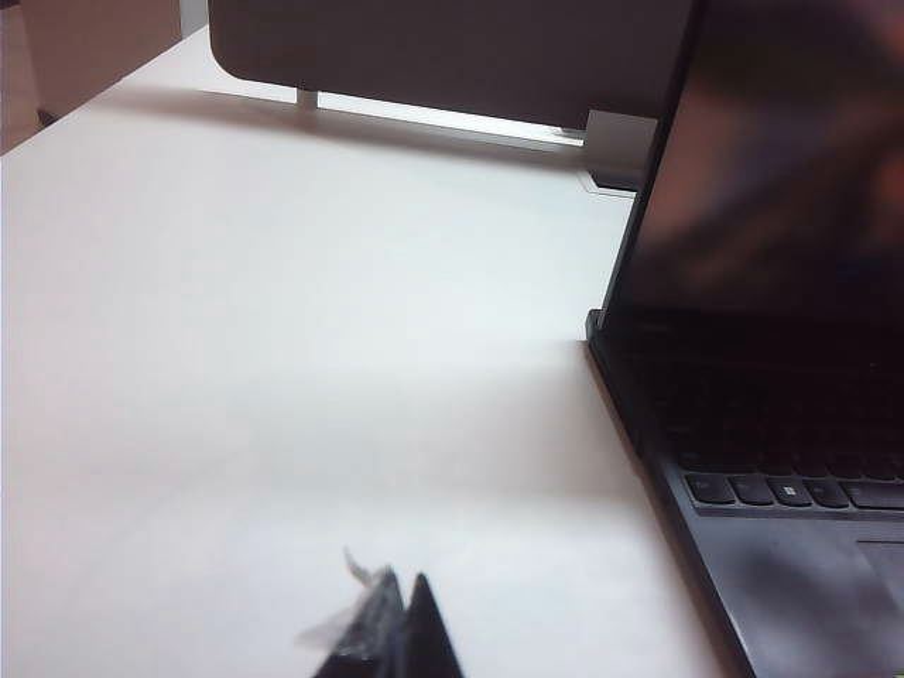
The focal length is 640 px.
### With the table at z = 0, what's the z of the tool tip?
The drop is 13.3 centimeters.

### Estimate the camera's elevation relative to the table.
The camera is at 21.8 centimeters.

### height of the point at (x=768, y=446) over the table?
It's 2.0 centimeters up.

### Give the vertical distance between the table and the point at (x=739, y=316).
It's 3.9 centimeters up.

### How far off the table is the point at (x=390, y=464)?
It's 0.0 centimeters up.

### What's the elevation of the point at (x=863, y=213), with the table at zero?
Its height is 11.1 centimeters.

